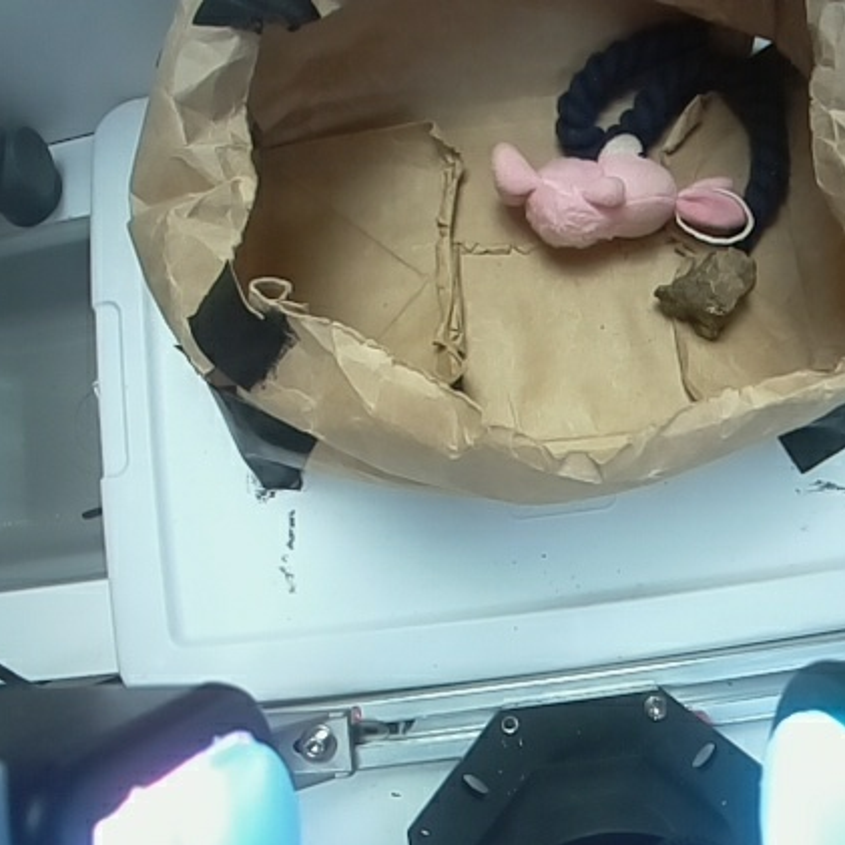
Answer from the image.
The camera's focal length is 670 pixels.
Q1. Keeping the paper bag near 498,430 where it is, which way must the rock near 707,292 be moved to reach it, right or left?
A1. left

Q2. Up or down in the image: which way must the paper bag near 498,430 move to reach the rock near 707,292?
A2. up

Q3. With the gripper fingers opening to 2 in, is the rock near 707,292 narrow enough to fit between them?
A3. Yes.

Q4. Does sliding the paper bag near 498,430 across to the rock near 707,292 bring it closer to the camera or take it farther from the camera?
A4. farther

